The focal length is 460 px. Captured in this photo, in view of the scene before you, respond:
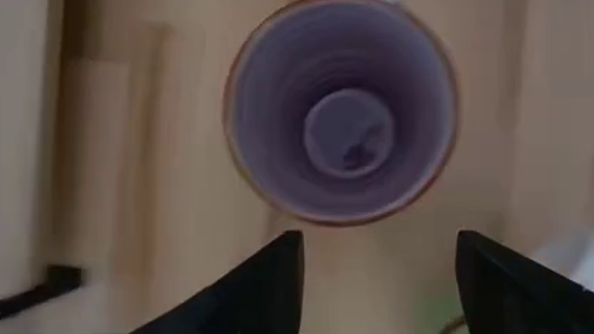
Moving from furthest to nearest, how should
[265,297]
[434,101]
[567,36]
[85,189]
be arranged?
[85,189]
[567,36]
[434,101]
[265,297]

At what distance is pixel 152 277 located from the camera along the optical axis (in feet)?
0.911

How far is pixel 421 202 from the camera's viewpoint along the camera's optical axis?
0.260 metres

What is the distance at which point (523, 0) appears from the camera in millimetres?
255

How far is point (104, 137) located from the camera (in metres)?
0.284

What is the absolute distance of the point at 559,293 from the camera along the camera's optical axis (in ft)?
0.227

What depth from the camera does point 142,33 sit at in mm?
283

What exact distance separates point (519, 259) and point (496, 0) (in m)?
0.220

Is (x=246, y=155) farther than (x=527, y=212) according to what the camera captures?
No

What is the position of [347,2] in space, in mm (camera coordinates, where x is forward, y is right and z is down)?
(166, 19, -60)

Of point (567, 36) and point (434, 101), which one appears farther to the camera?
point (567, 36)

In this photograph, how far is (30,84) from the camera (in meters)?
0.246

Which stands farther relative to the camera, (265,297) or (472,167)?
(472,167)

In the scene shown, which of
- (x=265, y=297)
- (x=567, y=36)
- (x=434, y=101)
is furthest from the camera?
(x=567, y=36)

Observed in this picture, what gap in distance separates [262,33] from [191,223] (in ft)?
0.468

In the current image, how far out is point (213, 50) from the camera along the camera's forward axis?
0.277m

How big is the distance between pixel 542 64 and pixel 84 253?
290 mm

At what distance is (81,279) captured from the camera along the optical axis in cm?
28.3

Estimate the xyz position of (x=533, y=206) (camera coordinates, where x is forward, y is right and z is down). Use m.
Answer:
(0.252, 0.137, 0.023)

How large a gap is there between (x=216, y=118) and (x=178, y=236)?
0.072 m

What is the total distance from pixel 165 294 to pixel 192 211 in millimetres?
52

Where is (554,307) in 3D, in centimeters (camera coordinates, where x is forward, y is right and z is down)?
(6.5, 3.9, 2.1)

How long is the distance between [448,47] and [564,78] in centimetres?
7.0
